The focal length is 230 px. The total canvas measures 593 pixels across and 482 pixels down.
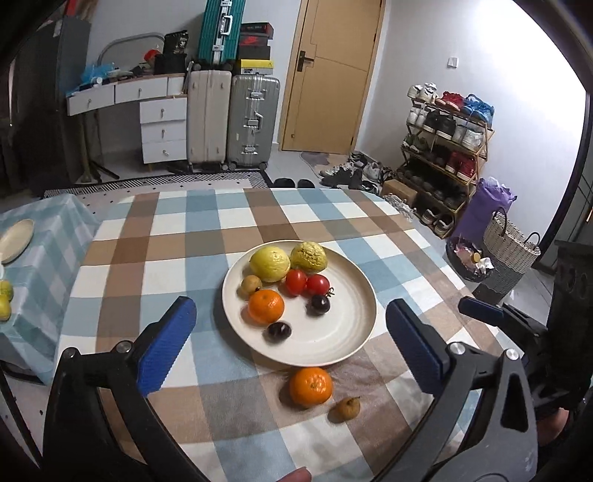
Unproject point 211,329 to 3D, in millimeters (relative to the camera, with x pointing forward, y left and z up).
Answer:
(241, 93, -114)

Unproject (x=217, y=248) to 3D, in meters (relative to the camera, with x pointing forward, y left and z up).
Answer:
(0.353, 0.117, -0.025)

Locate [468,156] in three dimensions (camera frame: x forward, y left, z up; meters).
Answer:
(1.133, -1.208, 0.515)

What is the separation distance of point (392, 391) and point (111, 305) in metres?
0.370

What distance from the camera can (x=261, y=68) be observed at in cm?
138.7

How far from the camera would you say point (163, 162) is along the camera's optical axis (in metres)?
1.540

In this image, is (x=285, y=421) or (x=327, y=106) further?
(x=327, y=106)

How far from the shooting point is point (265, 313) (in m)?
0.240

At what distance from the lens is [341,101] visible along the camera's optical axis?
7.057ft

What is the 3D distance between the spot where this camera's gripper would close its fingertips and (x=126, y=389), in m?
0.101

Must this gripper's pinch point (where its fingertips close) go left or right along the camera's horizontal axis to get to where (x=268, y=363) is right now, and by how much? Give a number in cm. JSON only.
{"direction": "left", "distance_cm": 2.4}

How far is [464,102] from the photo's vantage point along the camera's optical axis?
1.022 metres

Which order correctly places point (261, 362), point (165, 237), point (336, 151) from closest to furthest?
point (261, 362) < point (165, 237) < point (336, 151)

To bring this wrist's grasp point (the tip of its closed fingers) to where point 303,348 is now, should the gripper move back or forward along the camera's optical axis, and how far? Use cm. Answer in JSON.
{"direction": "forward", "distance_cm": 10.7}

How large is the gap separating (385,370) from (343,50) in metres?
2.590

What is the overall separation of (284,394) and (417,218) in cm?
171.0

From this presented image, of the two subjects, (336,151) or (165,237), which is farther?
(336,151)

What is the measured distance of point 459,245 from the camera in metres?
0.818

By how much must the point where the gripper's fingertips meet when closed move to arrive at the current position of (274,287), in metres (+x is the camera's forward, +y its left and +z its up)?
(0.173, 0.022, -0.040)

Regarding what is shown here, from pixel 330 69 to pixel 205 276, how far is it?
7.837 feet

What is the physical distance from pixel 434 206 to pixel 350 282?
61.91 inches

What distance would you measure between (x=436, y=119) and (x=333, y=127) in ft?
4.278

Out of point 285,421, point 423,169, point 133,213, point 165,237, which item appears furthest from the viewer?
point 423,169

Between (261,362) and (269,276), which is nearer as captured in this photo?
(261,362)

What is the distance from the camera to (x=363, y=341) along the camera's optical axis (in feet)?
0.752

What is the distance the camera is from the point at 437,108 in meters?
1.224

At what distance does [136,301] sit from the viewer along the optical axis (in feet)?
0.797
